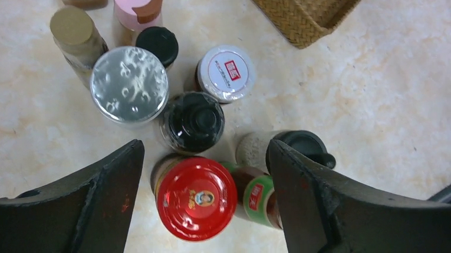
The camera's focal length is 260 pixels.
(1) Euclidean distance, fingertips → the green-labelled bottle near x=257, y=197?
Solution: 8.6 cm
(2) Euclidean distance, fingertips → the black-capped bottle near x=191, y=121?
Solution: 5.9 cm
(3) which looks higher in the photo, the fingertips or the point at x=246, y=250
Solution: the fingertips
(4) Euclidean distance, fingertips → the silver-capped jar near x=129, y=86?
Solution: 7.6 cm
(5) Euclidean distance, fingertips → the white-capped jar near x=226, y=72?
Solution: 13.1 cm
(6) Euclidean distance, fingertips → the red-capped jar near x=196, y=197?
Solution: 7.1 cm
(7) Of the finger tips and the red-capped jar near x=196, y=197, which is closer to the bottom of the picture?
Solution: the red-capped jar near x=196, y=197
